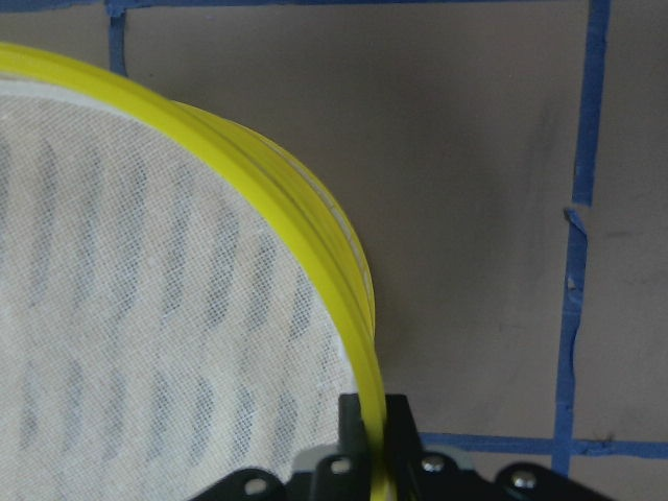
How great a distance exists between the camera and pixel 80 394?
0.178m

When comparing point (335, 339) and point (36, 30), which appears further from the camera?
point (36, 30)

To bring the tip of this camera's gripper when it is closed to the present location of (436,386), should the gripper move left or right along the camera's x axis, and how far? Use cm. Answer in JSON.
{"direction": "right", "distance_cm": 5.0}

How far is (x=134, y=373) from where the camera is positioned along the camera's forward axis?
6.91 inches

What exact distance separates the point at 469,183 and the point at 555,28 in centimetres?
9.4

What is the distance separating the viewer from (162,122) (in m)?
0.122

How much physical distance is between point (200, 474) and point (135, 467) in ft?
0.086

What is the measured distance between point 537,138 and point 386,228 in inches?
3.84

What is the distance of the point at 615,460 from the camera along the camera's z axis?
0.963ft

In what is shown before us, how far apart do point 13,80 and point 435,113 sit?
202mm

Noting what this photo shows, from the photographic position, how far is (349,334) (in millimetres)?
135

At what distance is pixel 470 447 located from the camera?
0.984 feet

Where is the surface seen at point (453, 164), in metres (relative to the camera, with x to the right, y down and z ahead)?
(0.067, -0.049, 0.278)

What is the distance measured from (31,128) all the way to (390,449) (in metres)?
0.149

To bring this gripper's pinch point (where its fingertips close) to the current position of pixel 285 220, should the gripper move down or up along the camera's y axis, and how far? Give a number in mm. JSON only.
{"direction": "up", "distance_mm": 65}

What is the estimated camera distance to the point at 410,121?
0.276 m

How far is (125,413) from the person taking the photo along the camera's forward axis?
0.583 feet

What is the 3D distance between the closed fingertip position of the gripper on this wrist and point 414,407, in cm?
15.0

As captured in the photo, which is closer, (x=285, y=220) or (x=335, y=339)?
(x=285, y=220)

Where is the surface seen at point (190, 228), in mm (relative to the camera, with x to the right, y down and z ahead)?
(-50, -8, 167)

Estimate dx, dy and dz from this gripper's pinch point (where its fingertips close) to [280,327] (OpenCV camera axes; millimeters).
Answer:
(-31, -31, 9)

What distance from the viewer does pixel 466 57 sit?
269 mm

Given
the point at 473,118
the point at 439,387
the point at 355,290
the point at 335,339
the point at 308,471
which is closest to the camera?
the point at 308,471

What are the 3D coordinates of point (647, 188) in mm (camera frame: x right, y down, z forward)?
(174, -35, 270)

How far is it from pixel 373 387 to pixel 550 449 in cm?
21.4

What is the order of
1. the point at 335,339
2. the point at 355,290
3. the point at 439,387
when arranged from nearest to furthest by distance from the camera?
the point at 355,290
the point at 335,339
the point at 439,387

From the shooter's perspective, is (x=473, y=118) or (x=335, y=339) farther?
(x=473, y=118)
